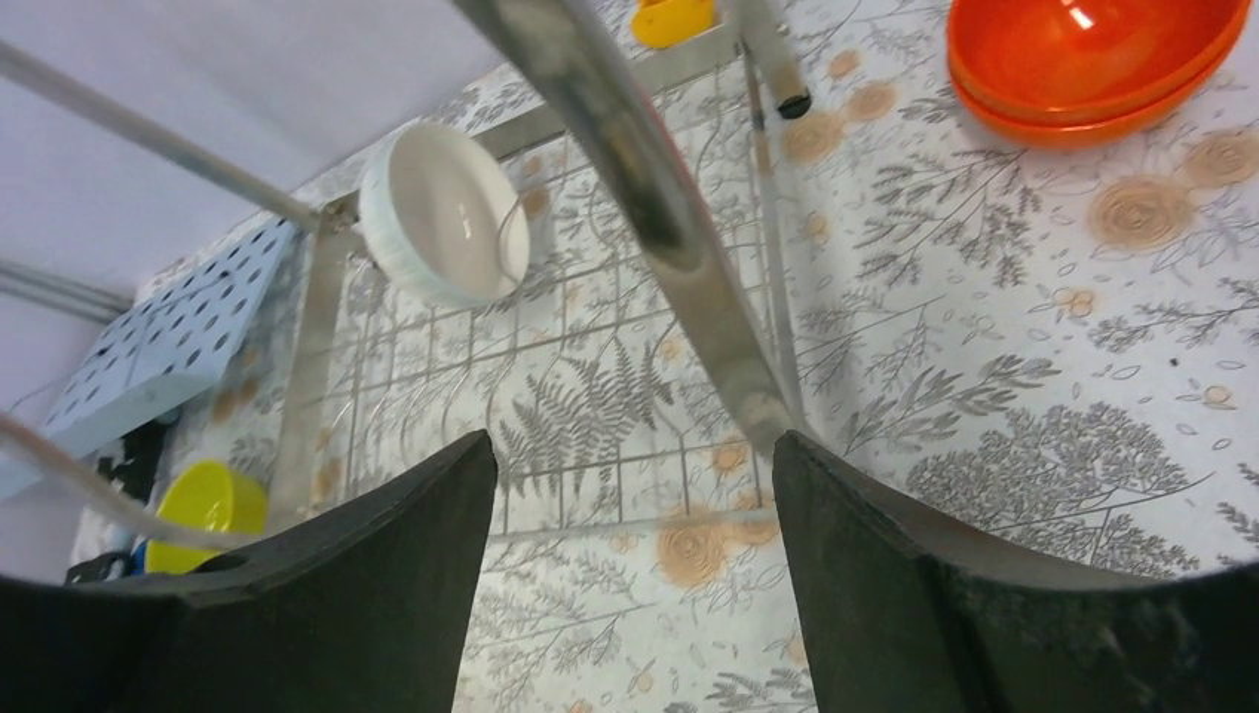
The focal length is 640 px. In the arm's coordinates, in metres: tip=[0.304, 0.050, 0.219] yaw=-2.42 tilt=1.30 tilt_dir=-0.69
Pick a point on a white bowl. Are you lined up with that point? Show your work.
White bowl: pixel (434, 192)
Where the gripper would land if lowered straight down: (843, 540)
Error right in the picture: about -0.230 m
Error up in the picture: about 0.240 m
Picture right, in the arm's axes = (cos(yaw), sin(yaw)) = (cos(-2.42), sin(-2.42)) = (-0.751, -0.661)
Picture up, in the arm's axes = (-sin(yaw), cos(yaw)) = (0.661, -0.751)
Move = error right * picture right + error up * picture up = -0.230 * (-0.751, -0.661) + 0.240 * (0.661, -0.751) = (0.331, -0.028) m
Target = tip + move = (0.304, 0.050) + (0.331, -0.028) = (0.635, 0.022) m
Length of the move = sqrt(0.331^2 + (-0.028)^2) = 0.332 m
Lined up (within 0.02 m)? 0.332 >= 0.02, so no
